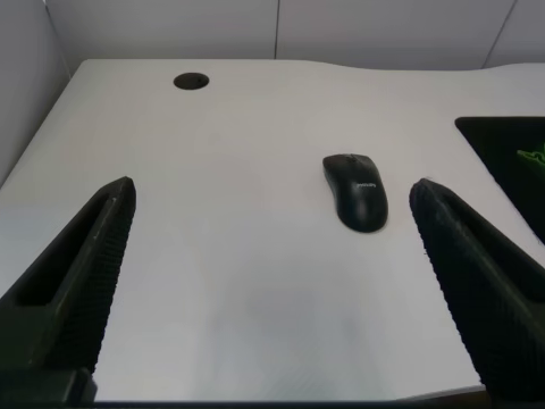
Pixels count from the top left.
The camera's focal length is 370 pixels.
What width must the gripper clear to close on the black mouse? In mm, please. around 51 mm
